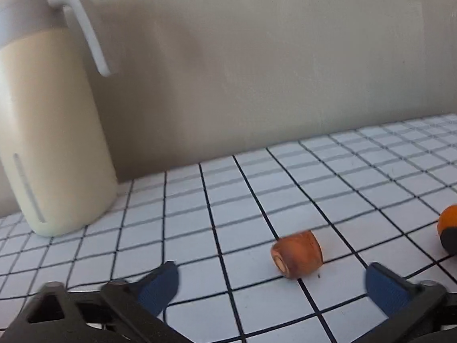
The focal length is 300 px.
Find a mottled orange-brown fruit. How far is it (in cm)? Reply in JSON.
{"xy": [296, 253], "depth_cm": 18.6}
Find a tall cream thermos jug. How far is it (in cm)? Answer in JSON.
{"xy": [49, 134], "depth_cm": 23.3}
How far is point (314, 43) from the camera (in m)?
0.41
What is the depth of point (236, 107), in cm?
41.7
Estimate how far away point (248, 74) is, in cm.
40.1
